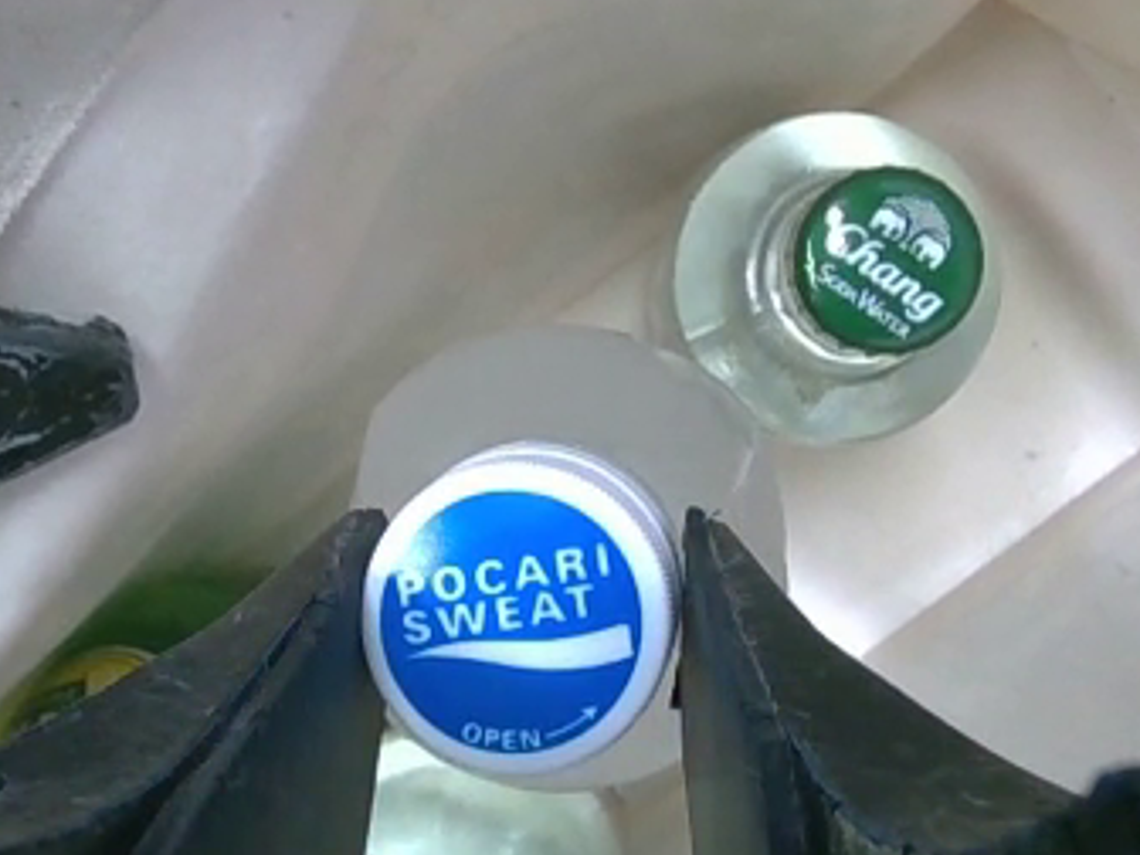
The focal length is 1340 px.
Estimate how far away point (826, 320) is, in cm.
19.3
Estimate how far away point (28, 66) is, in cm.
12.3
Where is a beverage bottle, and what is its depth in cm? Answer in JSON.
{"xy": [836, 266], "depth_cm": 19.1}
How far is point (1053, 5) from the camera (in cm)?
32.1
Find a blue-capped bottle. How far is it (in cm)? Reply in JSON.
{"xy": [534, 469], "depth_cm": 12.5}
